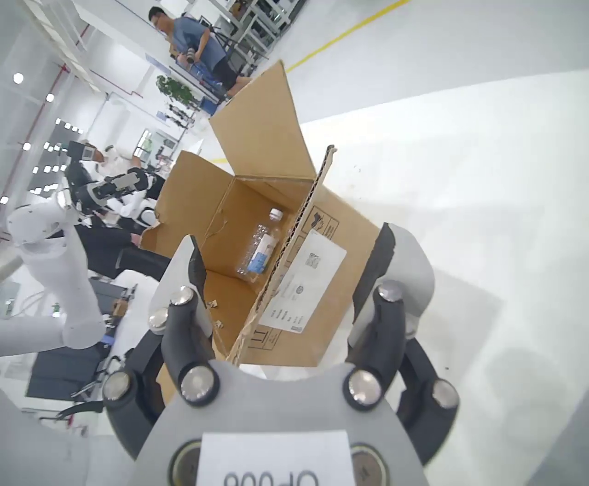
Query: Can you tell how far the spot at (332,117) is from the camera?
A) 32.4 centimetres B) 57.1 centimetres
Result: B
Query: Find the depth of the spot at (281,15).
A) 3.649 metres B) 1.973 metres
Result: A
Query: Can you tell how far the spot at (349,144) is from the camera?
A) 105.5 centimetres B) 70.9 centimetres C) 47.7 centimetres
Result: C
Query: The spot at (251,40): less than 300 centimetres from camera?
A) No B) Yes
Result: A
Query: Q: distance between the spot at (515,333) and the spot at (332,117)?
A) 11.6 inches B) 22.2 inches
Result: B
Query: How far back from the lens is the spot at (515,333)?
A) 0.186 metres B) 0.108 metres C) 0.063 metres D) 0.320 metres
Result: A
